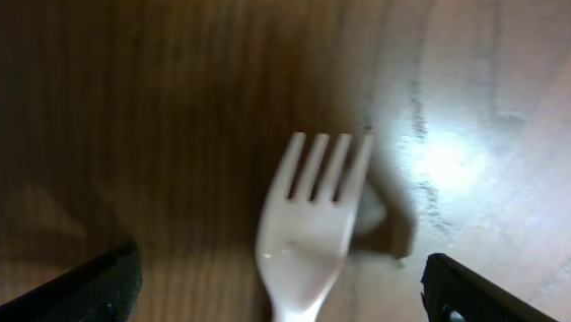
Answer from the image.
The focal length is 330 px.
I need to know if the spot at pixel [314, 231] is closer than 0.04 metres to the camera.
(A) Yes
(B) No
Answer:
B
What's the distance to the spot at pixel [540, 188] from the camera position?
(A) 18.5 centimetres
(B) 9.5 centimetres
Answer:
B
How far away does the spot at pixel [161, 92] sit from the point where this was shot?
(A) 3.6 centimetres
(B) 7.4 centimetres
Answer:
B
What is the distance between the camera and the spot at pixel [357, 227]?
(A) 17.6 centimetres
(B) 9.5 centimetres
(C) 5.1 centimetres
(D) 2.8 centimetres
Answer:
B
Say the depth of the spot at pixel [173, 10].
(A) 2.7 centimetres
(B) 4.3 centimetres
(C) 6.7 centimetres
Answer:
C
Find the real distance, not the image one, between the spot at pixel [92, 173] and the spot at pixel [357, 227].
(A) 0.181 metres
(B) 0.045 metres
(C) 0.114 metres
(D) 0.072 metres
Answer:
D
